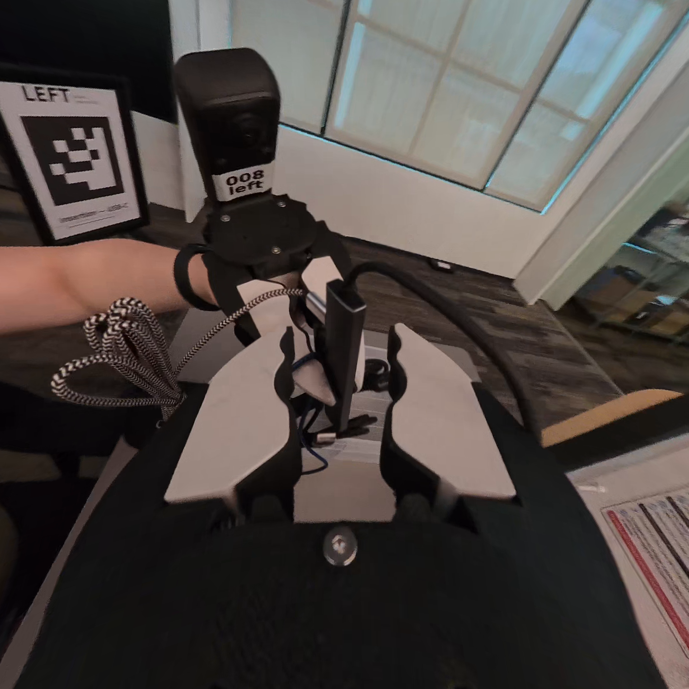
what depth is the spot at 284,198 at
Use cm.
20.8 cm
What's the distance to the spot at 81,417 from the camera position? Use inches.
21.4 in
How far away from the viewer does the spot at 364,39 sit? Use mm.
2009 mm
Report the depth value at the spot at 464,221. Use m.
2.854 m
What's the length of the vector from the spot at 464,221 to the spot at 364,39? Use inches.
63.8 in
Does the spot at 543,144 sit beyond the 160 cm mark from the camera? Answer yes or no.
Yes
